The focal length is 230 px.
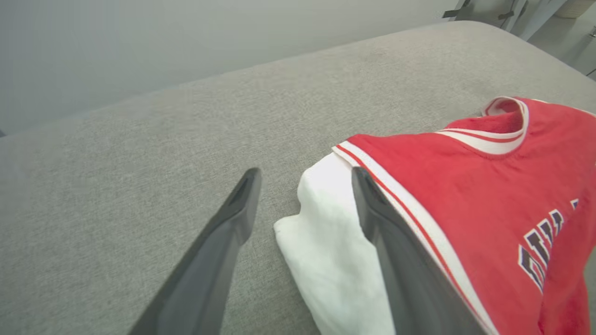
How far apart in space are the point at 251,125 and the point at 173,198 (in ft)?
0.325

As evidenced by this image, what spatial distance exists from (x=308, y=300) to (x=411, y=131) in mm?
188

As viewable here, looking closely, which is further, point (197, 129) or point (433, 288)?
point (197, 129)

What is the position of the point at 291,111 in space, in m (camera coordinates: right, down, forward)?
(-0.006, -0.052, 0.247)

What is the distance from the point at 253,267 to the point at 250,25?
17.56 inches

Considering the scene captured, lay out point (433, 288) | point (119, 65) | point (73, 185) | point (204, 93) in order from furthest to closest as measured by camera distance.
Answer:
1. point (119, 65)
2. point (204, 93)
3. point (73, 185)
4. point (433, 288)

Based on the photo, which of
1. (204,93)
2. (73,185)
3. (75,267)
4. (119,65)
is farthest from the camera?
(119,65)

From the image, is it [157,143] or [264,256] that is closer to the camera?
[264,256]

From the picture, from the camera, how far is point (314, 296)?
133 mm

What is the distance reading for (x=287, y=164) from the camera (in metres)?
0.203

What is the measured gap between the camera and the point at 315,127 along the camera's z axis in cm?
23.2

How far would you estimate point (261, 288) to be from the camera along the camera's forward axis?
0.479 feet

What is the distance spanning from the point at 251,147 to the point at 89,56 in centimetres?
38.6

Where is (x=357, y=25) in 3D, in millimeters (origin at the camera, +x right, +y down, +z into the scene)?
(142, -319, 536)

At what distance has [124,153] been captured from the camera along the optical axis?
0.205 m

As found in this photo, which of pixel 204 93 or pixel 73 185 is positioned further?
pixel 204 93

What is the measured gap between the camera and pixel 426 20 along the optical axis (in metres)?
0.608

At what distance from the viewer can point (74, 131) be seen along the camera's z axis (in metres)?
0.224

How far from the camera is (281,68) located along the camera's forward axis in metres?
0.307

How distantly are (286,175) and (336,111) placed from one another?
9.9cm

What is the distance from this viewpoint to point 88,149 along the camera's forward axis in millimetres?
208

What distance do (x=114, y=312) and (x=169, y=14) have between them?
42.9cm

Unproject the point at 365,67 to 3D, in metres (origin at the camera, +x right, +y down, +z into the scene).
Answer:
(0.094, -0.127, 0.312)
